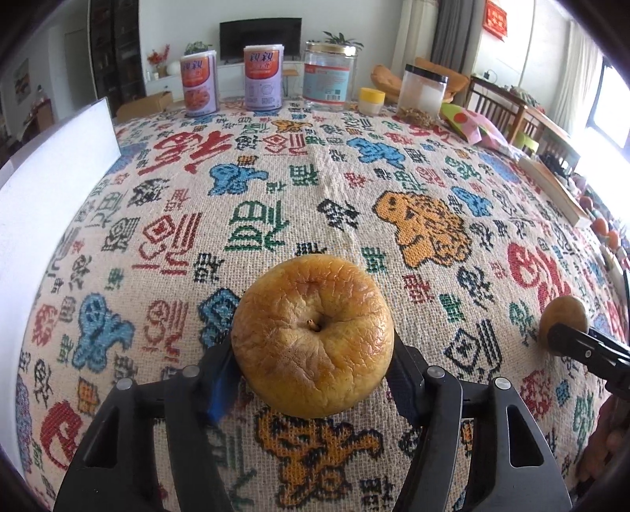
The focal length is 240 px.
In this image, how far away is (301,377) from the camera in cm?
7.1

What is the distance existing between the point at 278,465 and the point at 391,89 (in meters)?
2.036

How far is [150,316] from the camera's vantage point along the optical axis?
124mm

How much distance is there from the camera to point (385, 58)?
196.3 centimetres

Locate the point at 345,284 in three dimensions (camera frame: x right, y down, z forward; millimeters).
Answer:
(12, 9, 87)

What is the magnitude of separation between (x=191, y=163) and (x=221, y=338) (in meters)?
0.206

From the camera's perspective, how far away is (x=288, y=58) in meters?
1.958

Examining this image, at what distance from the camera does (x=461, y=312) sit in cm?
14.1

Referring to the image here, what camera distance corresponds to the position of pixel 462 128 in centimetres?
35.2

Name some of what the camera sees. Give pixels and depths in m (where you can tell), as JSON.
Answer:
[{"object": "worktop", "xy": [275, 189], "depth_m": 0.208}, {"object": "glass jar", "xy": [328, 75]}, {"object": "wrinkled yellow-brown apple", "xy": [313, 334], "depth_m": 0.079}, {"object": "white board", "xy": [51, 173]}, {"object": "small yellow-lidded pot", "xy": [371, 100], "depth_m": 0.355}, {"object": "black-lidded clear container", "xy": [423, 94]}]

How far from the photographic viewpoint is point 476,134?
340 mm

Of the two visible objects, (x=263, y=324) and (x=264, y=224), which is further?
(x=264, y=224)

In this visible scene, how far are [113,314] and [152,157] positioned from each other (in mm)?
223

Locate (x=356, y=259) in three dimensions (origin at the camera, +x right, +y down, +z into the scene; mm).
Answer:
(30, -1, 162)

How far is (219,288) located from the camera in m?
0.141

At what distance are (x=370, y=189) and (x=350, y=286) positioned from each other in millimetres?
158

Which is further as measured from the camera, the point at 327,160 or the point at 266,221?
the point at 327,160

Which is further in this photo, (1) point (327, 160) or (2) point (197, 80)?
(2) point (197, 80)
